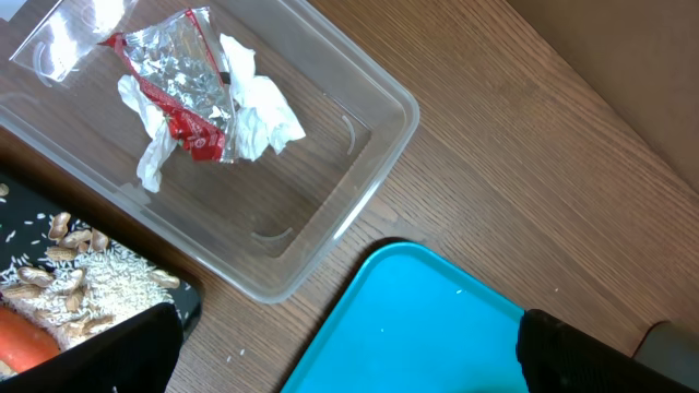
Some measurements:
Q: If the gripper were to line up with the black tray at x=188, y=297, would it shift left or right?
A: left
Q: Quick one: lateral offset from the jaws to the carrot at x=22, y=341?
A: 265 mm to the left
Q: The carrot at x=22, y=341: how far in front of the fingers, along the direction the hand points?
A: about 132 mm
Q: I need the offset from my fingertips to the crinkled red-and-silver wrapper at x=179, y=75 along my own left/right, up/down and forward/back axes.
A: 133 mm to the left, then 36 mm up, then 217 mm forward
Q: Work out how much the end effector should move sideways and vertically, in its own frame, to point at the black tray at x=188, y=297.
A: 148 mm to the left, then 151 mm down
